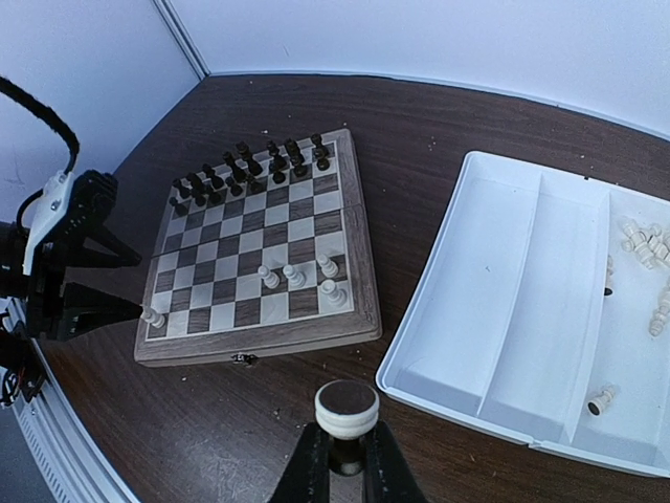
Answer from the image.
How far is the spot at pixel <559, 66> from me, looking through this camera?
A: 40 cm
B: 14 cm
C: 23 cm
A
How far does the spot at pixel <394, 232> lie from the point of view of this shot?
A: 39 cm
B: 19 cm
A
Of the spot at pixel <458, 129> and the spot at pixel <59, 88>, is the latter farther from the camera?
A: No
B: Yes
B
